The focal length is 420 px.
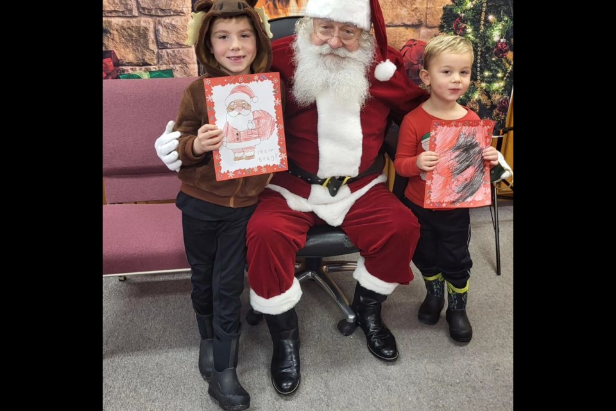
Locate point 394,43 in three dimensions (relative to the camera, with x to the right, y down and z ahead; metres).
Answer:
(0.52, -0.98, 2.51)

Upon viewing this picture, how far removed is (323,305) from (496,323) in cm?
77

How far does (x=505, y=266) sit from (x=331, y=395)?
136 centimetres

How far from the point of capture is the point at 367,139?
1.58 meters

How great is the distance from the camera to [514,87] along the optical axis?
1.14 meters

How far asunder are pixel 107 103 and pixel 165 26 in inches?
27.1

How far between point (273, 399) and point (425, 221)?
0.85 meters

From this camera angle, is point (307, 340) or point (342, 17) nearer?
point (342, 17)

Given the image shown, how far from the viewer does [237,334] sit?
1.41 m

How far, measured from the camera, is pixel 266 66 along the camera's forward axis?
4.61 ft

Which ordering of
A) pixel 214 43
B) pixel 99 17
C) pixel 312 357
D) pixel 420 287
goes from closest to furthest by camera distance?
pixel 99 17 → pixel 214 43 → pixel 312 357 → pixel 420 287

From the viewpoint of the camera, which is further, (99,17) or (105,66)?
(105,66)

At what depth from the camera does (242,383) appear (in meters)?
1.51

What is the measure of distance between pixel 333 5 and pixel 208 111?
559 mm

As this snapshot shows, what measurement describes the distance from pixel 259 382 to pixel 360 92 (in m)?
1.12

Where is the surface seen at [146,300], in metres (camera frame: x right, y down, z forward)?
(-0.78, 0.46, 2.01)

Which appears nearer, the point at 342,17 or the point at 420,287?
the point at 342,17

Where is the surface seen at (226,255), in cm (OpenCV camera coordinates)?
(-27, 17, 140)

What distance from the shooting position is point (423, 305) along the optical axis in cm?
184

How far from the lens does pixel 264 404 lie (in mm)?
1423

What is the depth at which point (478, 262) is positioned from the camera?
7.72 feet

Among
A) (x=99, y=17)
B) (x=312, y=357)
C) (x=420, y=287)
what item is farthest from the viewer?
(x=420, y=287)

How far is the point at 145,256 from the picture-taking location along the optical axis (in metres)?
1.49
